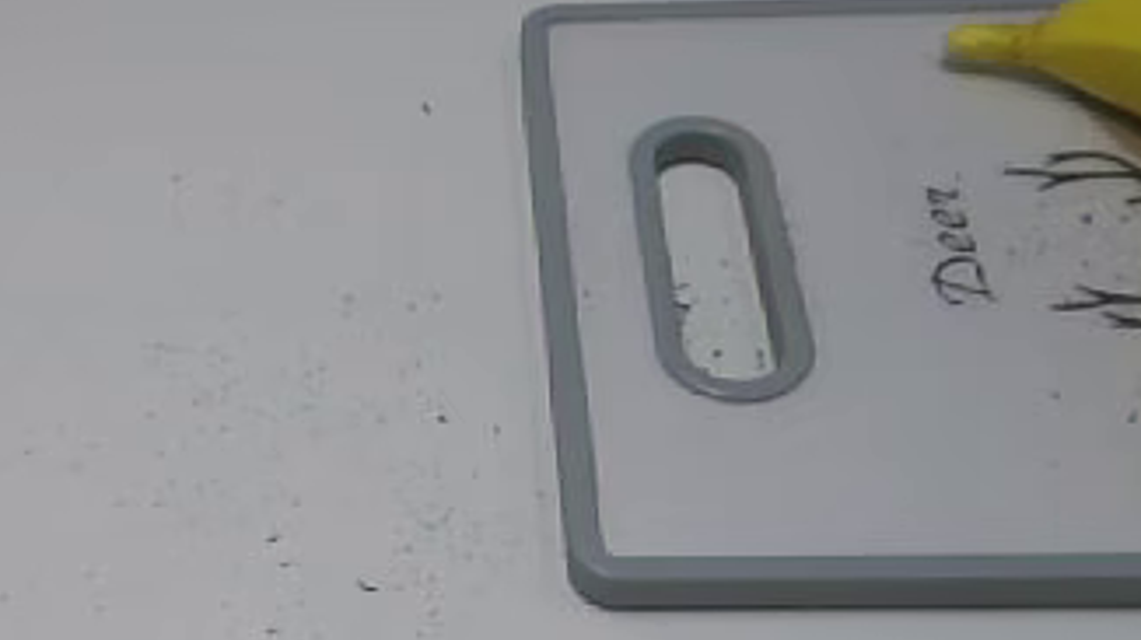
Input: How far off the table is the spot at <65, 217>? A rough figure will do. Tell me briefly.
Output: Its height is 0 inches.
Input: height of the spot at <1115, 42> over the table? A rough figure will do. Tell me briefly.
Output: It's 1 inch up.
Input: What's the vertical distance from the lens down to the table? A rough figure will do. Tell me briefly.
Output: It's 13 inches up.
